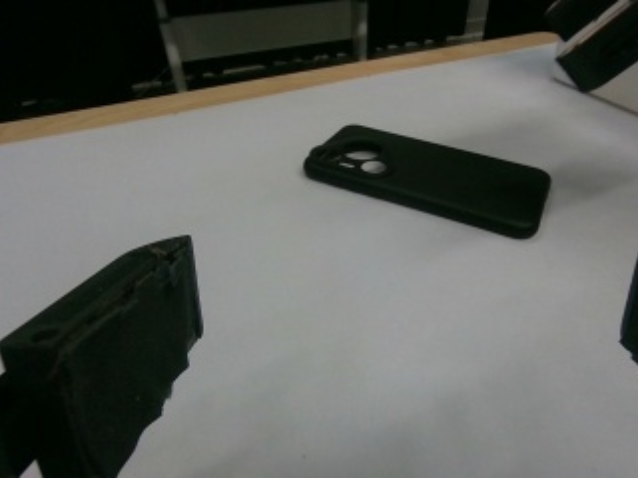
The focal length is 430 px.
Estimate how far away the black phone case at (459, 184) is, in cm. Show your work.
True size ~ 15.7 cm
Endpoints: (324, 145), (542, 208)
Apparent size = sqrt((542 - 324)**2 + (208 - 145)**2) = 227 px
Distance = focal length * true size / apparent size = 430 * 15.7 / 227 = 29.7 cm
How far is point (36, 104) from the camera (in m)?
1.678
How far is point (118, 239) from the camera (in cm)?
25.1
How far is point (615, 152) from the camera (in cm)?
35.1
